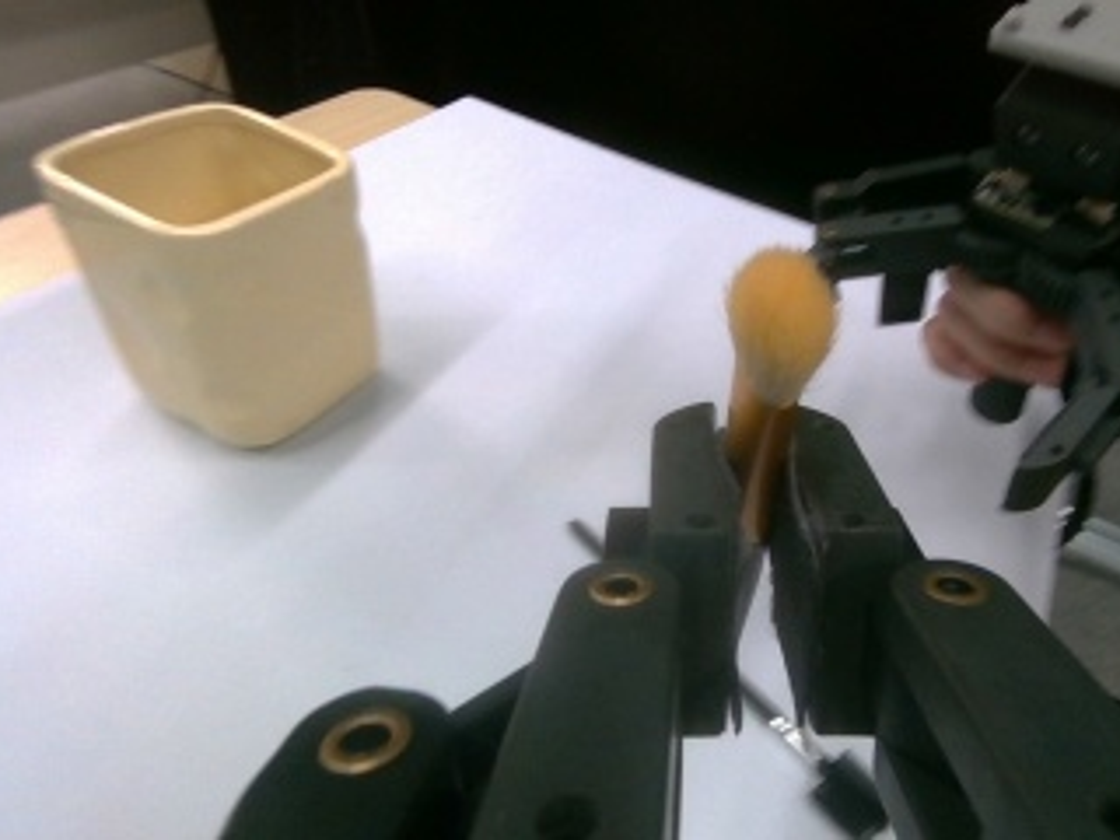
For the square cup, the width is 0.106 m.
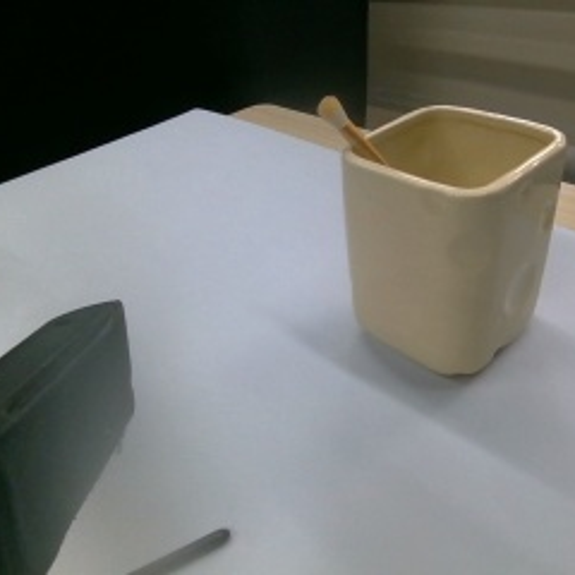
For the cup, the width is 0.100 m.
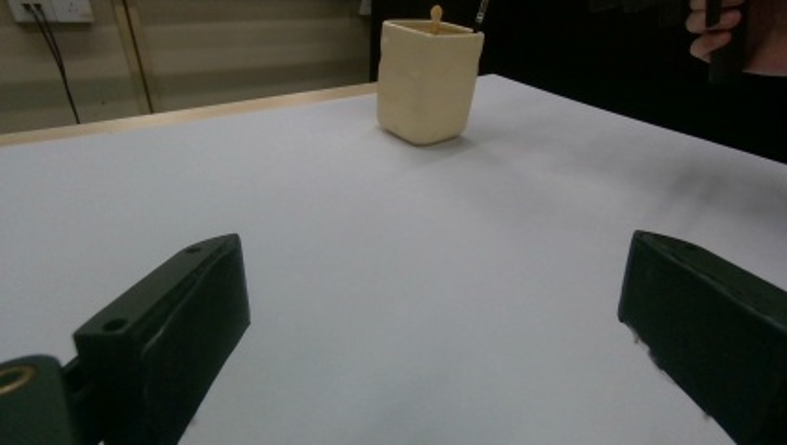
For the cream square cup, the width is 0.097 m.
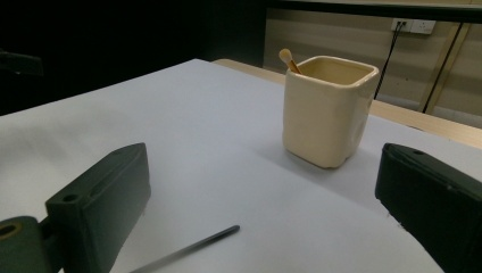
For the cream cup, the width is 0.097 m.
